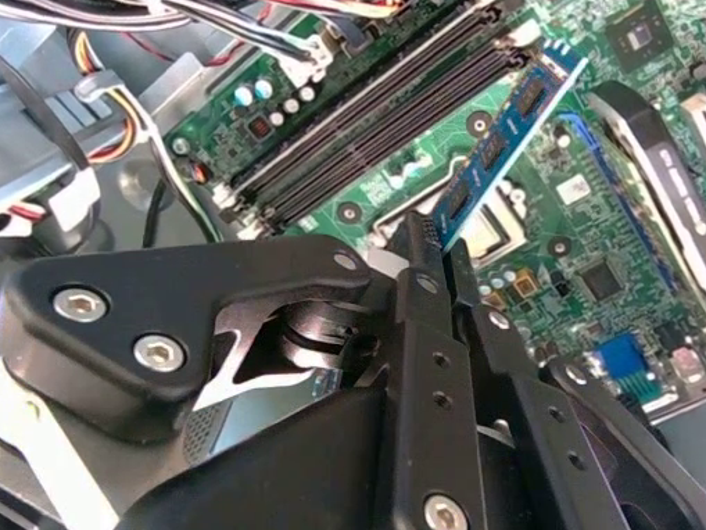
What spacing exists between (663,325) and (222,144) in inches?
9.66

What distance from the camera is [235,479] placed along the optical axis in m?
0.066

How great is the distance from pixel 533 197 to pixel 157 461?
0.224m

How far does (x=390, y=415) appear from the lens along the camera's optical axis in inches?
3.23

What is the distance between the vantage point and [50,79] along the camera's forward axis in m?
0.227

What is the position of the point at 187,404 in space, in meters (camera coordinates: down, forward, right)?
(0.019, 0.075, -0.022)

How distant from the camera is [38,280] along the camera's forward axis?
7.7cm

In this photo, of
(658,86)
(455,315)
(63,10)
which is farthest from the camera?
(658,86)

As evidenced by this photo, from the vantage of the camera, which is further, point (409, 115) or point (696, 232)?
point (409, 115)

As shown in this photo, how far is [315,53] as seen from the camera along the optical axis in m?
0.215

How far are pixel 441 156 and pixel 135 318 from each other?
0.198 metres

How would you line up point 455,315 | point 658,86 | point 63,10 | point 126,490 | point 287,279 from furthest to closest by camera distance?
1. point 658,86
2. point 63,10
3. point 455,315
4. point 287,279
5. point 126,490

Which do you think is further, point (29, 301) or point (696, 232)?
point (696, 232)

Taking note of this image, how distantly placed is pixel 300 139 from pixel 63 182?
89 millimetres

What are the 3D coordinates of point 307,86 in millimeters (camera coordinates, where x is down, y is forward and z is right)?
(-75, 237, -19)

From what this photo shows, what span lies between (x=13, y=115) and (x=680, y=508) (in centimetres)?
22.7

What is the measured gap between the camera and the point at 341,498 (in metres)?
0.069

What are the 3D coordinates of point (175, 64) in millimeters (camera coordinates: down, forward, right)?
(-89, 253, -79)

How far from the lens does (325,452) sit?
7.5 centimetres

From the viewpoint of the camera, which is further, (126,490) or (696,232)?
(696,232)

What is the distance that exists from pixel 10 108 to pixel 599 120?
0.214m

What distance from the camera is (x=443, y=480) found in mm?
69

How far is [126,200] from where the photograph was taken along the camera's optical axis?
0.972 feet
